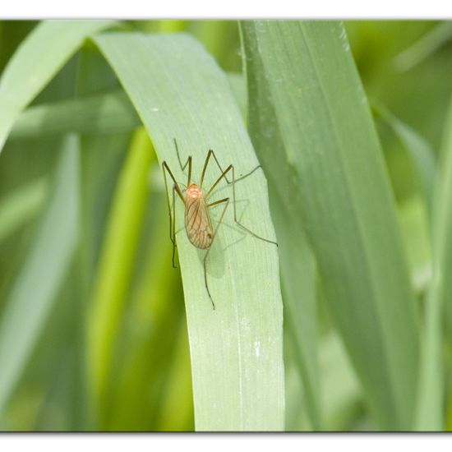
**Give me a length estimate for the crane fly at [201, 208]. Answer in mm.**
25 mm

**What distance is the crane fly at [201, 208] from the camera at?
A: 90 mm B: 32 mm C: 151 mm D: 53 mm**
C

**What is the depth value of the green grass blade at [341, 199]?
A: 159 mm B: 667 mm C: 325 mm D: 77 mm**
A

